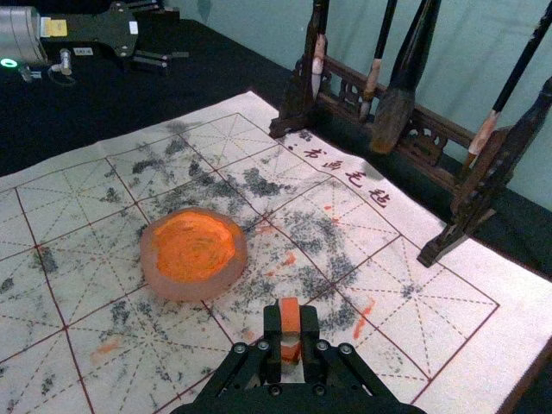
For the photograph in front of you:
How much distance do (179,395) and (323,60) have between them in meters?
0.357

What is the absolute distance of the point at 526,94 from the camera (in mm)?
345

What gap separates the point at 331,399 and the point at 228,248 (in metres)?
0.214

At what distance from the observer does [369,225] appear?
344 mm

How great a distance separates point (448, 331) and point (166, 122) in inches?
16.59

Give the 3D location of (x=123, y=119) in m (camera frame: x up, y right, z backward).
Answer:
(0.125, -0.214, -0.482)

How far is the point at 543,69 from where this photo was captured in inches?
12.87

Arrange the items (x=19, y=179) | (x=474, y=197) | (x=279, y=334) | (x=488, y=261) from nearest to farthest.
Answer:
(x=279, y=334) < (x=474, y=197) < (x=488, y=261) < (x=19, y=179)

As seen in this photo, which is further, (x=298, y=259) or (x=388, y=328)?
(x=298, y=259)

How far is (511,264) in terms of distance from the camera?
312 mm

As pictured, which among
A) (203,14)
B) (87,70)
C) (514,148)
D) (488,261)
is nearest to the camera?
(514,148)

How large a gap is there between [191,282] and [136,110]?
12.94 inches

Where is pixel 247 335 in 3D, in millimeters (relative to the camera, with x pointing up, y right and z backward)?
(-99, -20, -262)

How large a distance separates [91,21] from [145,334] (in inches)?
13.03

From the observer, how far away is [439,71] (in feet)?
1.331

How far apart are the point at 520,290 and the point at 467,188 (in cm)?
10.0

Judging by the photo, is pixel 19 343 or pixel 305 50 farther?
pixel 305 50

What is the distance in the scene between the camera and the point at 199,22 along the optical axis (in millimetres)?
795

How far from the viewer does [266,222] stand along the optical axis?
348 millimetres

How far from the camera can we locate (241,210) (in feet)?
1.180

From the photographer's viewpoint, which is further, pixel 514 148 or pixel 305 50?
pixel 305 50

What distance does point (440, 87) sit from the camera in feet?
1.356

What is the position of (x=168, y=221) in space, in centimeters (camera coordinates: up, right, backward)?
(-1.4, -10.1, -32.7)
